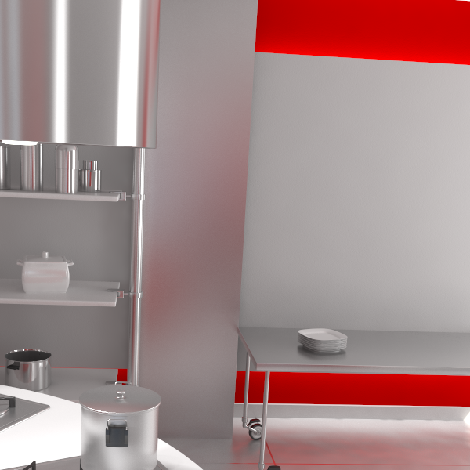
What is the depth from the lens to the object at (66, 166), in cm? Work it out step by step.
Edge pixels: (66, 144), (66, 193)
Actual size across the line of sight ~ 23.6 cm
Apparent size = 193 - 144 = 49 px
Focal length ~ 690 px
Distance = focal length * actual size / apparent size = 690 * 23.6 / 49 = 332.3 cm
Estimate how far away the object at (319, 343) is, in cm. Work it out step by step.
Edge pixels: (298, 342), (346, 341)
Actual size across the line of sight ~ 25.1 cm
Apparent size = sqrt((346 - 298)**2 + (342 - 341)**2) = 48 px
Distance = focal length * actual size / apparent size = 690 * 25.1 / 48 = 360.8 cm
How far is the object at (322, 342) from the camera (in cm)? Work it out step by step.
Edge pixels: (298, 342), (346, 342)
Actual size across the line of sight ~ 25.1 cm
Apparent size = 346 - 298 = 48 px
Distance = focal length * actual size / apparent size = 690 * 25.1 / 48 = 360.8 cm
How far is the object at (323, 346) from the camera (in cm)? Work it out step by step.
Edge pixels: (300, 344), (346, 343)
Actual size across the line of sight ~ 23.8 cm
Apparent size = sqrt((346 - 300)**2 + (344 - 343)**2) = 46 px
Distance = focal length * actual size / apparent size = 690 * 23.8 / 46 = 357.0 cm
